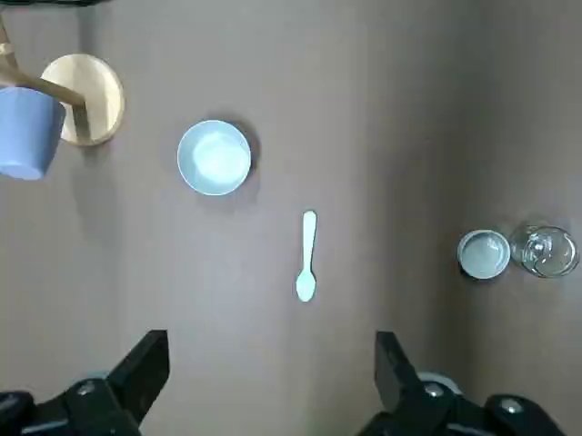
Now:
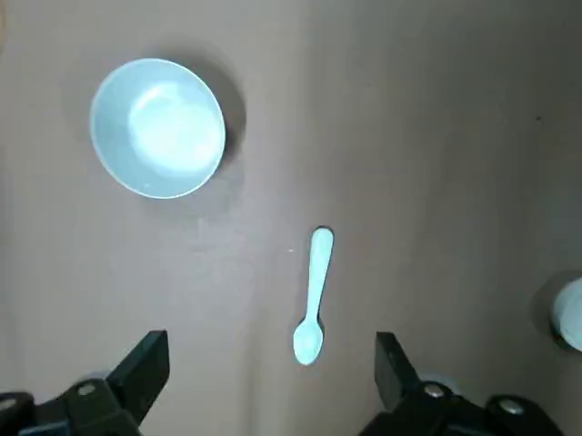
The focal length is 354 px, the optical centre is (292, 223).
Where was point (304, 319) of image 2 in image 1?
[302, 270]
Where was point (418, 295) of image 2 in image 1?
[372, 250]
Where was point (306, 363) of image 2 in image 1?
[306, 300]
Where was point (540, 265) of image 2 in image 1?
[444, 226]
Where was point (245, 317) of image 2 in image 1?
[265, 271]
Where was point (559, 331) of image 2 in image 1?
[462, 266]
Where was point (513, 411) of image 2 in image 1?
on the gripper
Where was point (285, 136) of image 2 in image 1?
[285, 158]
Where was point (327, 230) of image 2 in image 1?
[312, 212]
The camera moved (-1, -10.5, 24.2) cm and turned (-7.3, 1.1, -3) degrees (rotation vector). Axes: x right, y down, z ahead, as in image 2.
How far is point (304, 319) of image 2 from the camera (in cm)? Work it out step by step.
Same point in image 1: (302, 270)
Lens distortion: small
With the camera's turn undone = (302, 270) rotated by (7.3, -1.1, 3) degrees = (294, 225)
Parallax in y = 225 - 319 = -94 px
Pixels from centre = 225 - 223 = 2 px
Depth = (focal length · move down - pixels from centre · move ahead) / parallax = (354 · (-10.5) - 2 · 24.2) / (-94) = (-3717 - 48.4) / (-94) = -3765.4 / (-94) = 40.1 cm
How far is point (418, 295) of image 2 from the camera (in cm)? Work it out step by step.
Same point in image 1: (372, 250)
Lens distortion: small
With the camera's turn undone = (372, 250) rotated by (7.3, -1.1, 3) degrees = (364, 209)
Parallax in y = 209 - 295 = -86 px
Pixels from centre = 209 - 223 = -14 px
Depth = (focal length · move down - pixels from centre · move ahead) / parallax = (354 · (-10.5) - (-14) · 24.2) / (-86) = (-3717 - (-338.8)) / (-86) = -3378.2 / (-86) = 39.3 cm
